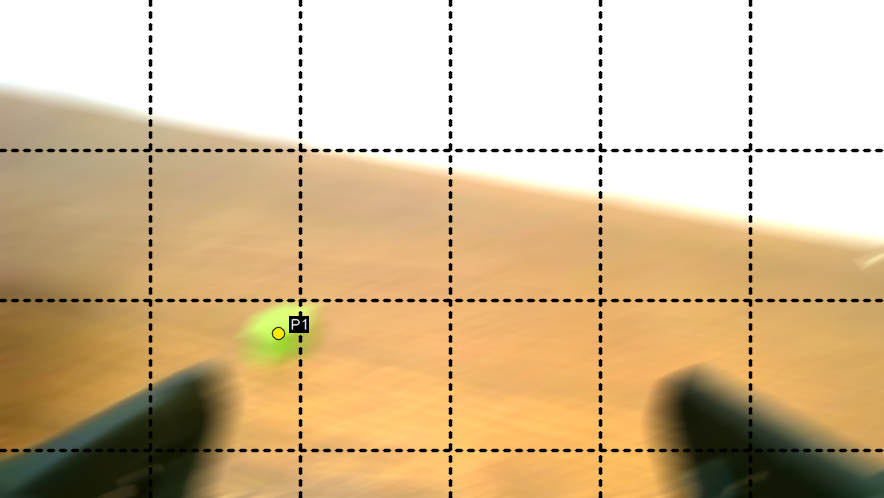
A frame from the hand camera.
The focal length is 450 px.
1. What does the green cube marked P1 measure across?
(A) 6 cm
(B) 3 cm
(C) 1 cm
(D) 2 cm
B
